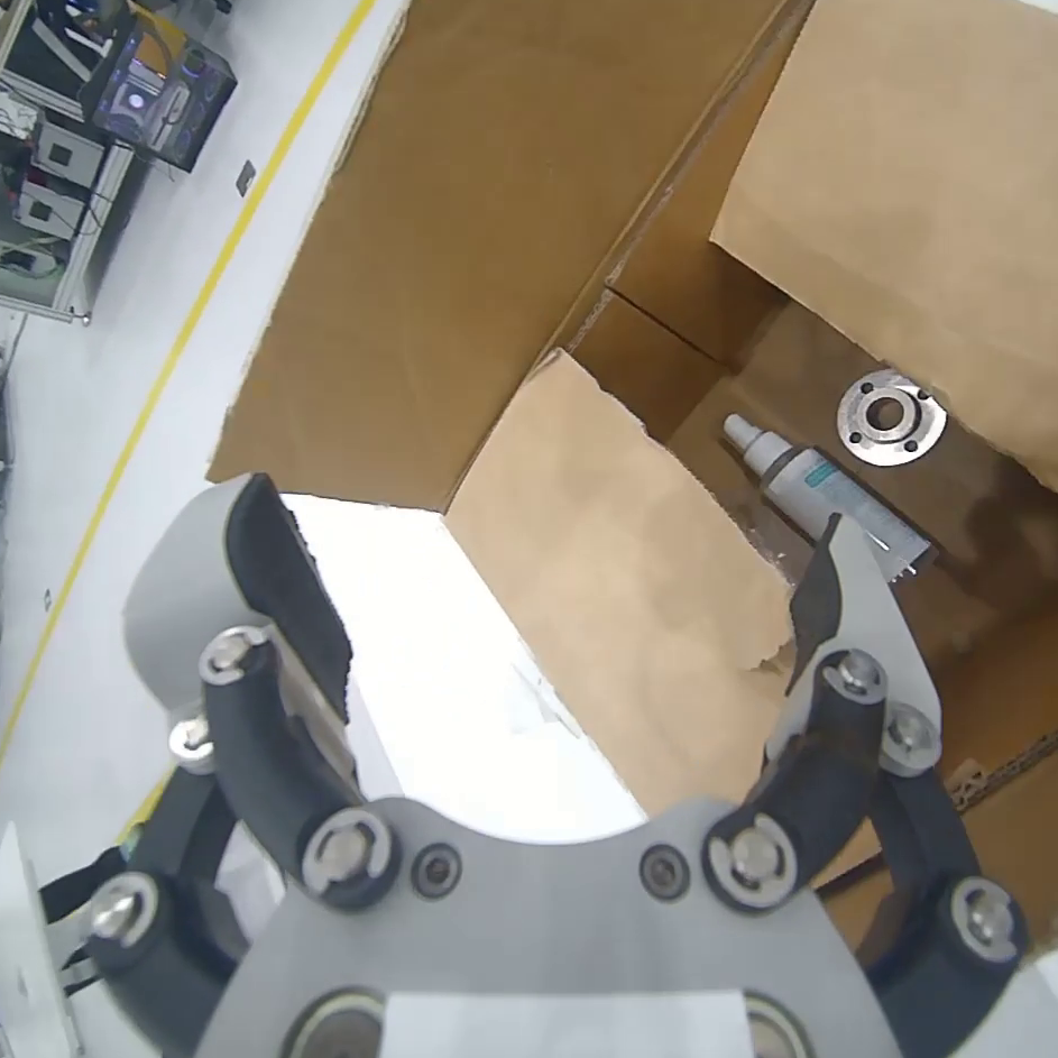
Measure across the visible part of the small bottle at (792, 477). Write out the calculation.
Real size ~ 14.3 cm
Edge pixels: (724, 421), (909, 572)
Size in the image = sqrt((909 - 724)**2 + (572 - 421)**2) = 239 px
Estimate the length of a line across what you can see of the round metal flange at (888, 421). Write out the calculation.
Real size ~ 5.8 cm
Edge pixels: (848, 389), (926, 451)
Size in the image = sqrt((926 - 848)**2 + (451 - 389)**2) = 100 px
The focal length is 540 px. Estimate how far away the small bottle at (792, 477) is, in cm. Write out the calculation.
Depth = focal length * real size / size in the image = 540 * 14.3 / 239 = 32.3 cm
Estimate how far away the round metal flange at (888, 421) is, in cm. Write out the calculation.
Depth = focal length * real size / size in the image = 540 * 5.8 / 100 = 31.3 cm
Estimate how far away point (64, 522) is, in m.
2.92
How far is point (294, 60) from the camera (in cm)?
192.5
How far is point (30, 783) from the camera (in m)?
3.11
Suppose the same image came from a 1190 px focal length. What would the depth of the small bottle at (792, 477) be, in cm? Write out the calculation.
Depth = focal length * real size / size in the image = 1190 * 14.3 / 239 = 71.2 cm
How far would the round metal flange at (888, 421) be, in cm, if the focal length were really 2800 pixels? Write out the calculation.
Depth = focal length * real size / size in the image = 2800 * 5.8 / 100 = 162.4 cm
